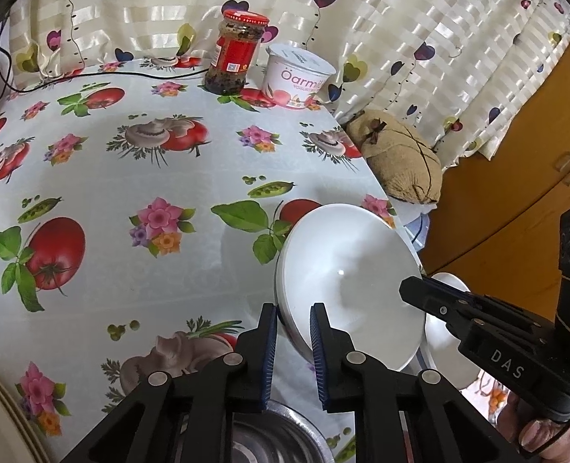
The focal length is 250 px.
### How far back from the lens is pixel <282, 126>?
329 mm

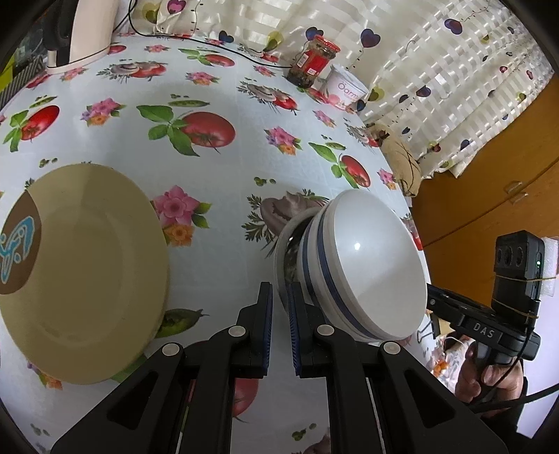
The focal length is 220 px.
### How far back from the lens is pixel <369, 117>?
629 mm

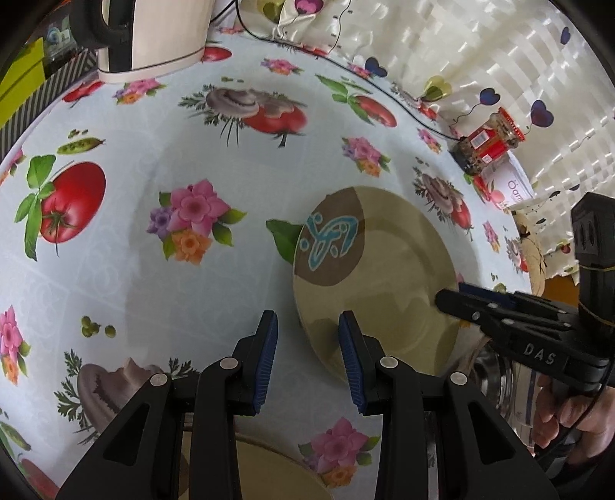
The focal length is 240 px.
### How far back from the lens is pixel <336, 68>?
283 mm

